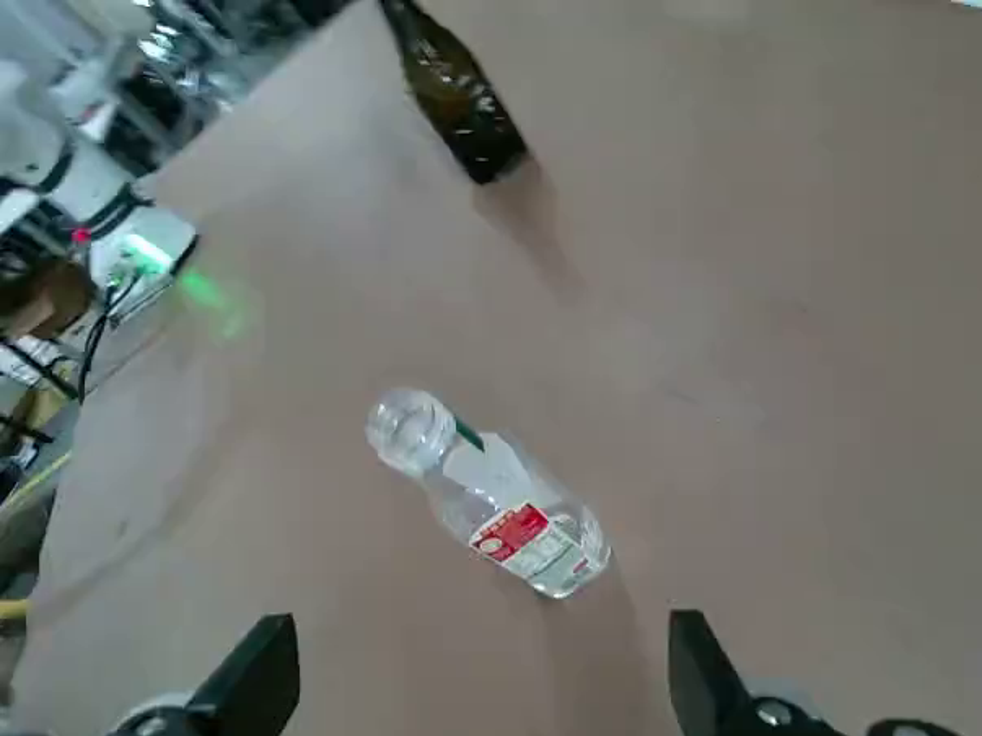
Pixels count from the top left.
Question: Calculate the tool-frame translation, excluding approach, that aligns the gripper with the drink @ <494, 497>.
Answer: Left: 0.8cm and down: 2.6cm.

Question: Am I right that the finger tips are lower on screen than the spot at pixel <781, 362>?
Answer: Yes.

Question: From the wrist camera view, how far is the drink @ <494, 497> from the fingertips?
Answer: ~19.6cm.

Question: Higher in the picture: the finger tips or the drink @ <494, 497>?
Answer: The drink @ <494, 497>.

